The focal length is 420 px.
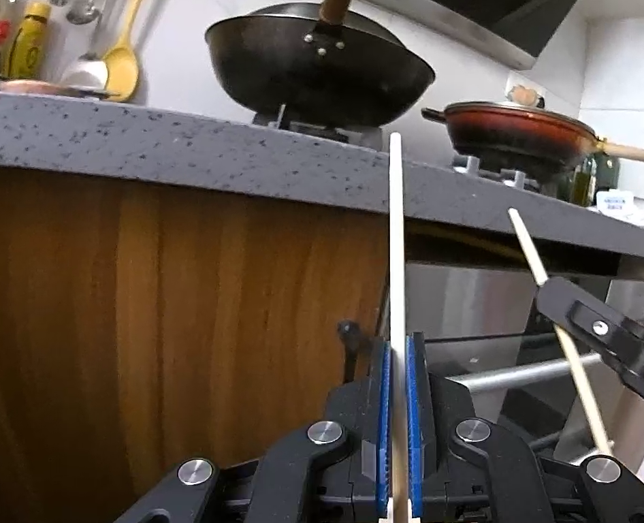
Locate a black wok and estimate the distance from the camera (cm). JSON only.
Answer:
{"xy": [319, 70], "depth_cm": 47.6}

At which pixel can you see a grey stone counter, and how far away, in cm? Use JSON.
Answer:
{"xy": [60, 138], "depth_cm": 20.7}

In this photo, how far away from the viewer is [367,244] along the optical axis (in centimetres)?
33.6

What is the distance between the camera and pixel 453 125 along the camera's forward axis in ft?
2.526

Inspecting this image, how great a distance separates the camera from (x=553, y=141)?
644 mm

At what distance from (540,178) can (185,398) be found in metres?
0.722

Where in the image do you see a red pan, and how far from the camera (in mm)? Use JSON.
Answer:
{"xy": [517, 131], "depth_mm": 654}

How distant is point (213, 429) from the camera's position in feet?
1.058

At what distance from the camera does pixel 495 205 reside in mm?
342

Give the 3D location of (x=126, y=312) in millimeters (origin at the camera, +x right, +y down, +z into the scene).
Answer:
(-141, 37, 275)

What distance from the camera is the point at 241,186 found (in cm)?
25.9

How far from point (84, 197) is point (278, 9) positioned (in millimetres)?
390

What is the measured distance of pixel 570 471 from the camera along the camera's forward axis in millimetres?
65

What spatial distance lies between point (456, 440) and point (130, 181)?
252mm

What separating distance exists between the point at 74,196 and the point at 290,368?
21.1 cm

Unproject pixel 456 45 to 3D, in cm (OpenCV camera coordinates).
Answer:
(33.1, -56.4, 94.8)

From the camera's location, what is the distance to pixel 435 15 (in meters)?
0.847

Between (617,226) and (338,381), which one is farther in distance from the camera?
(617,226)

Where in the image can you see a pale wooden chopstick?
(397, 240)

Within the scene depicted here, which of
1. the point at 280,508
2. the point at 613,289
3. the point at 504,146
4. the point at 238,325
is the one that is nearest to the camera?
the point at 280,508

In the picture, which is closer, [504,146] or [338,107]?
[338,107]
